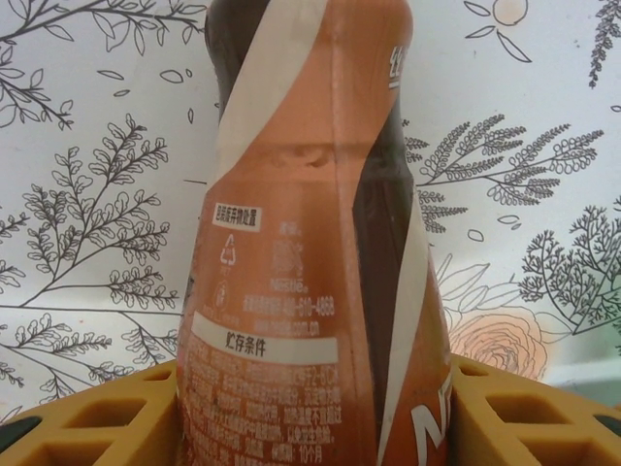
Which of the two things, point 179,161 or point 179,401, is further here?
point 179,161

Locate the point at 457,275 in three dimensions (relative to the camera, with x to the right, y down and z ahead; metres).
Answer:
(0.045, 0.013, 0.114)

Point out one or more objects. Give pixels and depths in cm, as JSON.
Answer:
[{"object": "brown bottle", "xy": [302, 244], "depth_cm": 5.6}, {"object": "floral mat", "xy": [88, 194], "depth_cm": 9.8}]

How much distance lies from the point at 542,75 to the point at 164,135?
0.319ft

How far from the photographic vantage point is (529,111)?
0.327 ft

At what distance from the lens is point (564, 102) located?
10.0 centimetres

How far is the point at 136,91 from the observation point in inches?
3.59

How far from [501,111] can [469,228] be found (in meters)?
0.03

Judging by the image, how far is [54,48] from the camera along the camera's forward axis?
0.285 ft

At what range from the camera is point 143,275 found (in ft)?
0.35

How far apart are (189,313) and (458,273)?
0.265ft

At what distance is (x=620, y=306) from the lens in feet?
0.40

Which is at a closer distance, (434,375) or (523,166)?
(434,375)

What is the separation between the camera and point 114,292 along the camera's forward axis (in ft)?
0.35

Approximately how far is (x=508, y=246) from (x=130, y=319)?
0.11 metres

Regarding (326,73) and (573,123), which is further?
(573,123)

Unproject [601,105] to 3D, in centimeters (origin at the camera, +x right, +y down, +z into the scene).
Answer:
(7.8, -3.4, 10.1)

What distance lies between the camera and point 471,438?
0.198 ft
